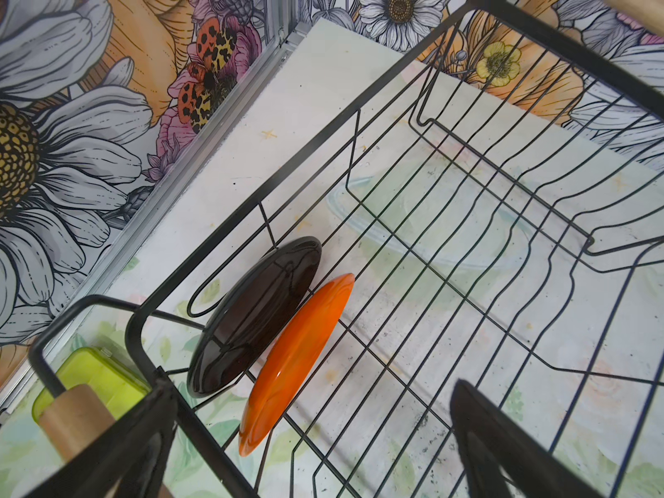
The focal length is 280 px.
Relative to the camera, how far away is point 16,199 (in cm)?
23.8

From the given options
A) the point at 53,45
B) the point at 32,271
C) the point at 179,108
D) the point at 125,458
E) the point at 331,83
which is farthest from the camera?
the point at 331,83

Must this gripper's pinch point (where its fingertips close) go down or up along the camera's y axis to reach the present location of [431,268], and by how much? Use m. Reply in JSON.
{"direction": "up", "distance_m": 0.027}

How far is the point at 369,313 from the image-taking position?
1.078ft

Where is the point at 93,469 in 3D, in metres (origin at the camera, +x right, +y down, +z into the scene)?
(-0.051, 0.044, 0.058)

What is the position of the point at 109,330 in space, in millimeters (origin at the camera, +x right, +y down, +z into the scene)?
(-244, 83, 294)

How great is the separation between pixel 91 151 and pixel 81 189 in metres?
0.042

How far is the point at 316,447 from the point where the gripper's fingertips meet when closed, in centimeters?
22.9

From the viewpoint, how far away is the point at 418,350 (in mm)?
323

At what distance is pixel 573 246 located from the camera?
1.241ft

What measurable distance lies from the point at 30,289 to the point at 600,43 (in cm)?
72.5

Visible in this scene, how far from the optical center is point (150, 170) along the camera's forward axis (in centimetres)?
37.3

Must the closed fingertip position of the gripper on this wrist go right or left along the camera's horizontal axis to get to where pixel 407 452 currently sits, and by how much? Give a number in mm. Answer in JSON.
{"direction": "right", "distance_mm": 82}

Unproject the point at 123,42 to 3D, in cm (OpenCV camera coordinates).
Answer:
(-21.2, -19.6, 26.5)

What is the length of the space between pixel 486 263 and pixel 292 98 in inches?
13.53

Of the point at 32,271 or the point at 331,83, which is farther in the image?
the point at 331,83

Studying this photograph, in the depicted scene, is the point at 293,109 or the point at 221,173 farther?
the point at 293,109

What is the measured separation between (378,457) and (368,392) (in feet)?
0.183

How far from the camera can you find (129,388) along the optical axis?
265 mm

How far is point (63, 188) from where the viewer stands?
273mm

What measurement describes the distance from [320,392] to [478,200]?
11.93 inches

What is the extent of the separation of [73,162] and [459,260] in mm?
443

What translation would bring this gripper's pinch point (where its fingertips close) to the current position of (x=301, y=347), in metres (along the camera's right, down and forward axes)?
(-0.016, 0.019, 0.110)

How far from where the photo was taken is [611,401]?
13.18 inches

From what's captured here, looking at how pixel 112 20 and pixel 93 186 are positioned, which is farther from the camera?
pixel 93 186

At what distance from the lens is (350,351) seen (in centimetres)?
31.5

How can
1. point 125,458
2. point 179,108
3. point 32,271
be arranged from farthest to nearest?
1. point 179,108
2. point 32,271
3. point 125,458
